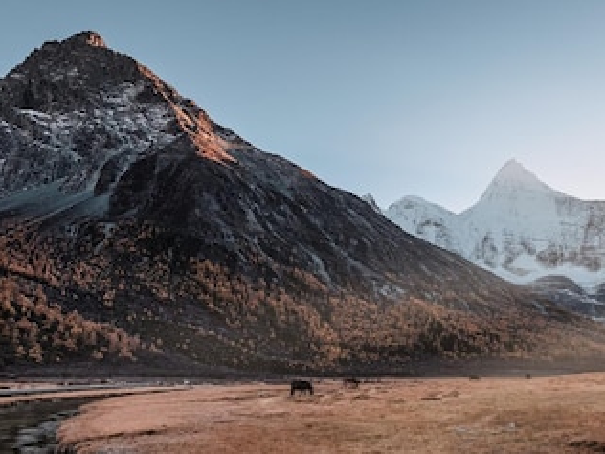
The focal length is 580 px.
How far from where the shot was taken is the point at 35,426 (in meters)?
61.3

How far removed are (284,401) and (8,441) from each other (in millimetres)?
27215

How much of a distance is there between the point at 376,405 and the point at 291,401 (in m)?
13.5

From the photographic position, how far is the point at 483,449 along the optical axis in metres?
29.0

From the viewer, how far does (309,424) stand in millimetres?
43056

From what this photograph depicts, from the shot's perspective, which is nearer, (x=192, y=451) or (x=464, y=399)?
(x=192, y=451)

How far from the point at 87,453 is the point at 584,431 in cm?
3106

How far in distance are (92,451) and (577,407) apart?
107ft

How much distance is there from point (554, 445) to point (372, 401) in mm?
31806

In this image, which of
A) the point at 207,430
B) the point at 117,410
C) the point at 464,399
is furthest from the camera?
the point at 117,410

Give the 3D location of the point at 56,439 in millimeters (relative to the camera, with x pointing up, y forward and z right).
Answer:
(-17848, 48670, -20269)

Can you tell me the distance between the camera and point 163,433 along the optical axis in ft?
144

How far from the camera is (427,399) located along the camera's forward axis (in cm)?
5609

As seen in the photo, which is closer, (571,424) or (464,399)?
(571,424)

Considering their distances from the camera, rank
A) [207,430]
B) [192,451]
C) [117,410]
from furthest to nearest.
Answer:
[117,410] → [207,430] → [192,451]

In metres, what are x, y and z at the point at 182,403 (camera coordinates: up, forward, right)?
(-22.08, 71.89, -14.62)

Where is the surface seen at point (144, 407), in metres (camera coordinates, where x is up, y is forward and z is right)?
(-21.37, 68.32, -18.32)

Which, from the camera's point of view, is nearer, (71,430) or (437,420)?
(437,420)

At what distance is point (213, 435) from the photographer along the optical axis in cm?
4073

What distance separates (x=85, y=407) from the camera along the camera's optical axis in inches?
3077

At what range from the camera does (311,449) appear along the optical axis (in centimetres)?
3320

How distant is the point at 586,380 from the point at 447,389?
15392mm
